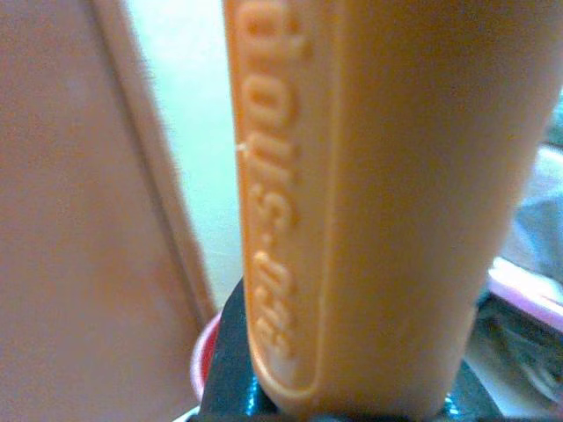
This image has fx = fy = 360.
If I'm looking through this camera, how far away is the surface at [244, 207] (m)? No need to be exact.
0.06 metres, roughly.
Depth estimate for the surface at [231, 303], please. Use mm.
About 82 millimetres from the camera.
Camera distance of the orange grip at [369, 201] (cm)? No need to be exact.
Estimated at 5 centimetres.
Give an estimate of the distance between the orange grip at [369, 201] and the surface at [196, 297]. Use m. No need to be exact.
0.66 metres
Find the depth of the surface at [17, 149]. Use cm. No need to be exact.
Around 41 centimetres.
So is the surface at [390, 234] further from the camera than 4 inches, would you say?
No
